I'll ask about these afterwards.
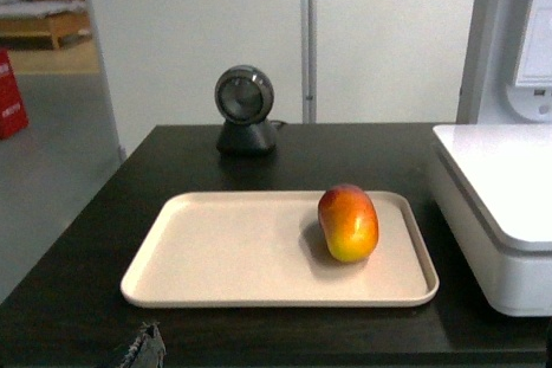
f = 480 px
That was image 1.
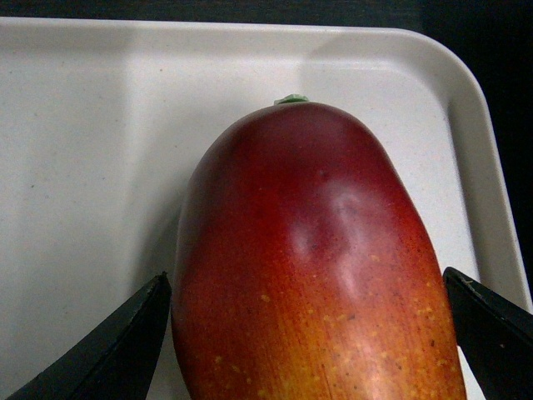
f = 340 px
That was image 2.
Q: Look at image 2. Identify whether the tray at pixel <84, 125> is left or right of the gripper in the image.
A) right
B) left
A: B)
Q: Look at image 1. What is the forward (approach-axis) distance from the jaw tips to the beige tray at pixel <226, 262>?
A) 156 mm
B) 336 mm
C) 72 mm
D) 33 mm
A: B)
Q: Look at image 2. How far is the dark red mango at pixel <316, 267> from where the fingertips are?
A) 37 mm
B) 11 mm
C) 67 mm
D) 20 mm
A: A)
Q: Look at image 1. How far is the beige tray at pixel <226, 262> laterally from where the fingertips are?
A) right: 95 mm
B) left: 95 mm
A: B)
